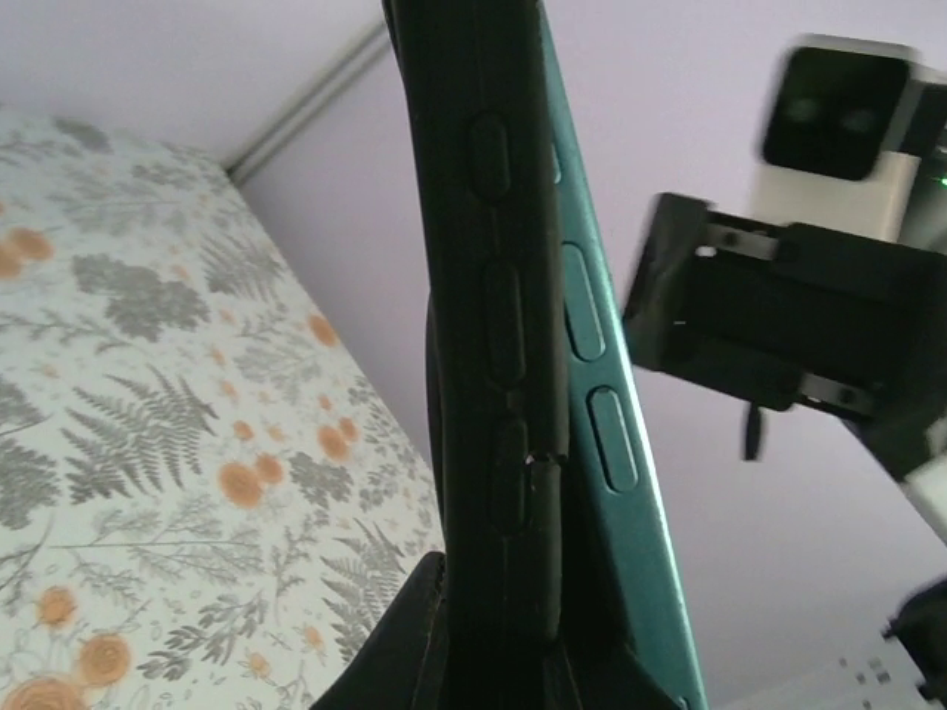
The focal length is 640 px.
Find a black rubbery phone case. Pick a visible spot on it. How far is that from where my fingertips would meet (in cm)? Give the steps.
Where the fingertips would meet: pixel (497, 584), depth: about 9.5 cm
Black rubbery phone case: pixel (466, 52), depth: about 5.2 cm
Forward = object depth - fingertip depth = 5.2 - 9.5 = -4.3 cm
Right of the fingertips: about -0.3 cm
Down from the fingertips: about -5.9 cm
Total distance = sqrt(forward^2 + right^2 + down^2) = sqrt((-4.3)^2 + (-0.3)^2 + (-5.9)^2) = 7.3 cm
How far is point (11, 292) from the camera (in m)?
0.44
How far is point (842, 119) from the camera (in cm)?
21.5
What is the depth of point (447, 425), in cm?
6.1
